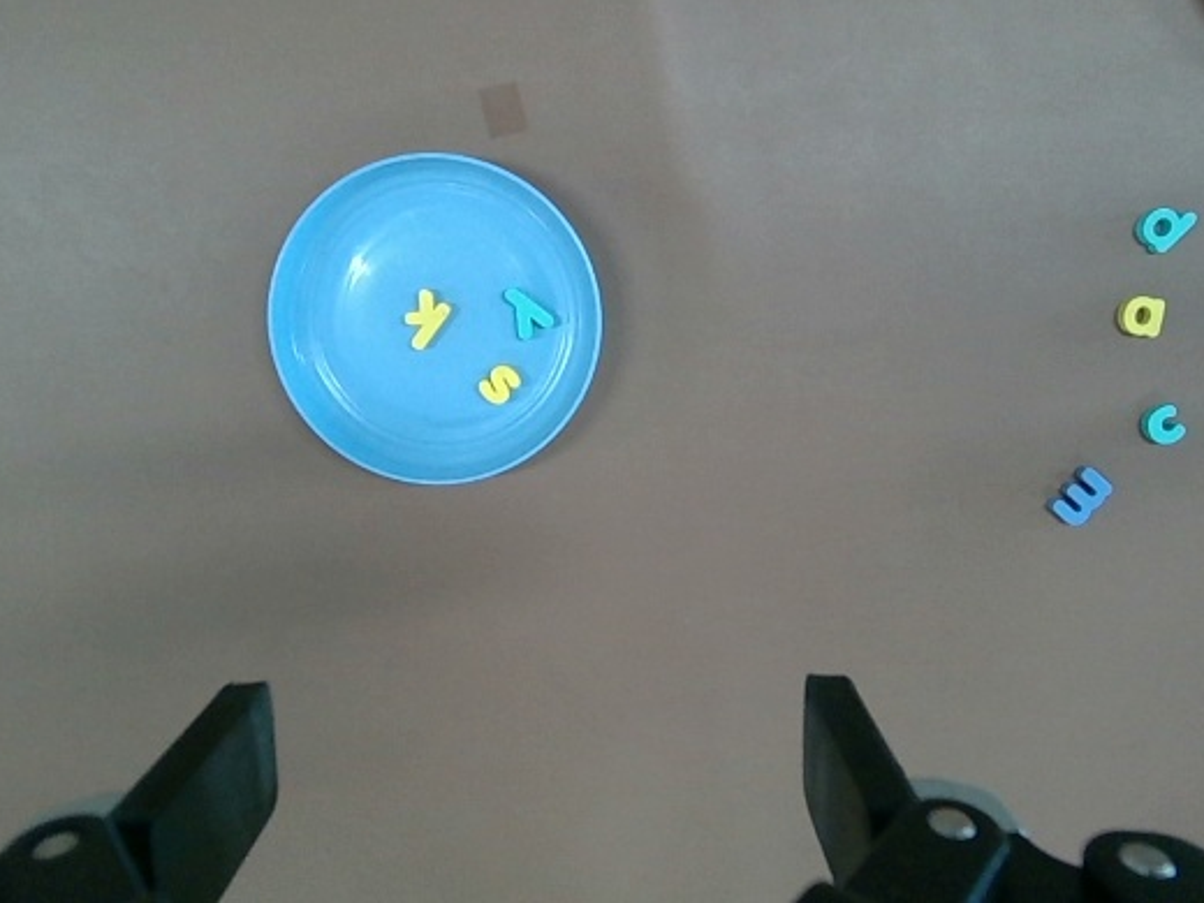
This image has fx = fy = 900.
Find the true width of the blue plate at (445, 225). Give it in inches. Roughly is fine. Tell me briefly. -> The real-world width of the blue plate at (445, 225) is close to 8 in.
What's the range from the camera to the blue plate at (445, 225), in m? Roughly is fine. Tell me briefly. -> Seen from the camera, the blue plate at (445, 225) lies at a depth of 0.54 m.
